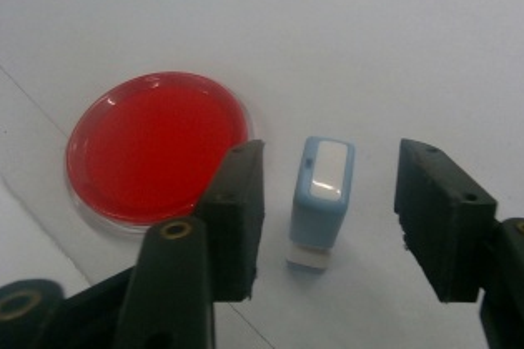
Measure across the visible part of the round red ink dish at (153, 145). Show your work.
True size ≈ 7.4 cm
Edge pixels: (96, 213), (203, 77)
Size in pixels = √((203 − 96)² + (213 − 77)²) = 173 px
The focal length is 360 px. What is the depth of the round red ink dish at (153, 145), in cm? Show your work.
Depth = focal length × true size / size in pixels = 360 × 7.4 / 173 = 15.4 cm
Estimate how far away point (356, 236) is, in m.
0.150
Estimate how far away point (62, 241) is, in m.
0.146
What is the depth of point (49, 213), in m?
0.152
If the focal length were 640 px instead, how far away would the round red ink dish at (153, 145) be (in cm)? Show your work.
Depth = focal length × true size / size in pixels = 640 × 7.4 / 173 = 27.4 cm
